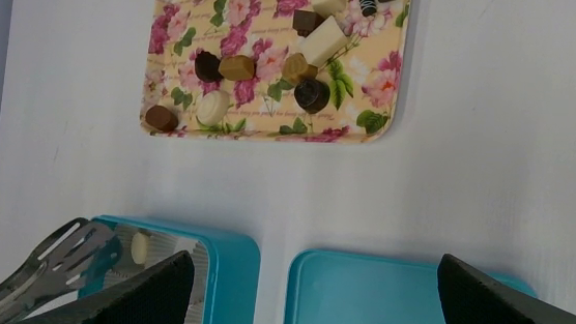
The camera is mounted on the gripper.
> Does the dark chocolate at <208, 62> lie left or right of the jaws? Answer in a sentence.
The lateral correction needed for the dark chocolate at <208, 62> is to the left.
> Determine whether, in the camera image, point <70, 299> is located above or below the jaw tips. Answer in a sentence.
In the camera image, point <70, 299> is below the jaw tips.
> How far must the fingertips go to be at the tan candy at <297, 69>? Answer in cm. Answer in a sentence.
Measured from the fingertips, the tan candy at <297, 69> is 22.4 centimetres away.
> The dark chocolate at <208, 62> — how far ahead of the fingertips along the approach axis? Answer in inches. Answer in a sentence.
Looking down the gripper's axis, the fingertips are behind the dark chocolate at <208, 62> by 10.8 inches.
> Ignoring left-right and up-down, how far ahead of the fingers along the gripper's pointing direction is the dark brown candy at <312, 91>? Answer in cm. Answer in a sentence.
The gripper's remaining advance to be level with the dark brown candy at <312, 91> is 20.0 centimetres.
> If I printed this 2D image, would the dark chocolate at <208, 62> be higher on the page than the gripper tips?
Yes.
